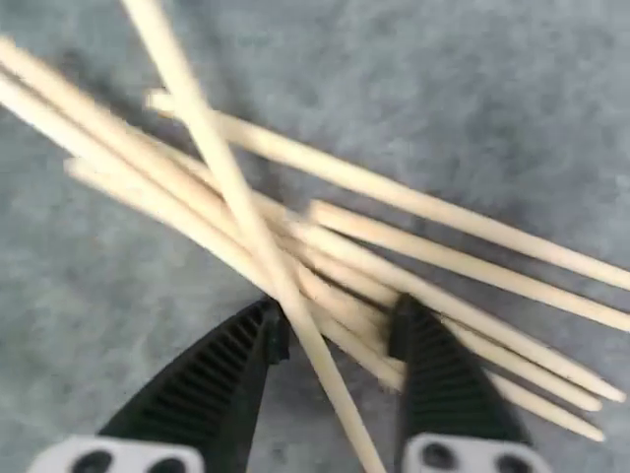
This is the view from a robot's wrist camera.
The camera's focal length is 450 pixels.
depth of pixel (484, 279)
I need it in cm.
around 14.7 centimetres

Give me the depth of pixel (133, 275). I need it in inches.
around 4.9 inches

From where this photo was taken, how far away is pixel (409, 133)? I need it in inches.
around 5.2 inches

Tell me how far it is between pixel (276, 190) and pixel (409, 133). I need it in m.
around 0.043 metres

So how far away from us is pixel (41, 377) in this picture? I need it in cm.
around 12.7 centimetres

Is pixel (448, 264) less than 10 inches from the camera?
yes

